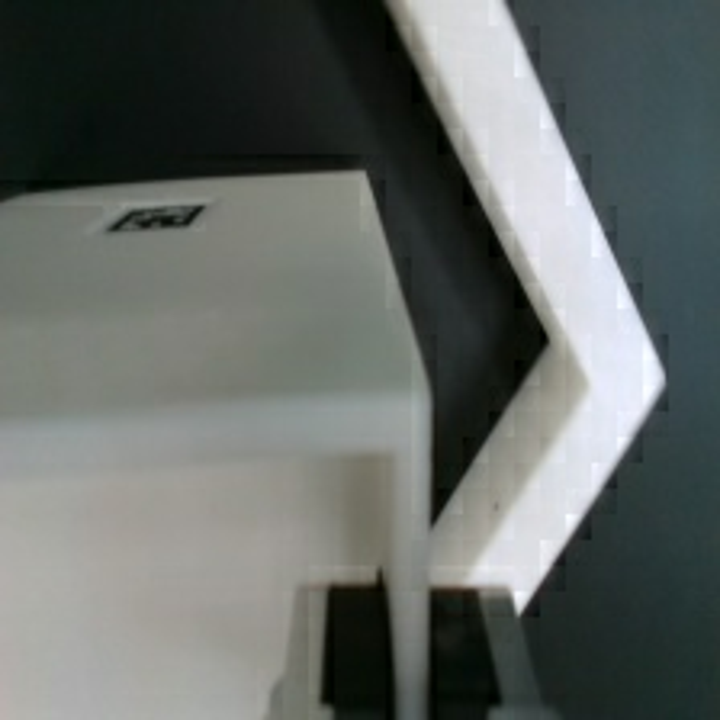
pixel column 628, row 204 z distance from camera ... 19.1 cm
camera-nearest of pixel column 535, row 36 and pixel column 287, row 438 ... pixel column 287, row 438
lens-to-pixel column 660, row 474 distance ... 21.1 cm
which farther pixel column 666, row 499 or pixel column 49, row 56 ... pixel column 666, row 499
pixel column 625, row 143 distance to camera ... 18.7 cm
true distance pixel column 625, row 143 to pixel column 287, row 438 ... 16.9 cm
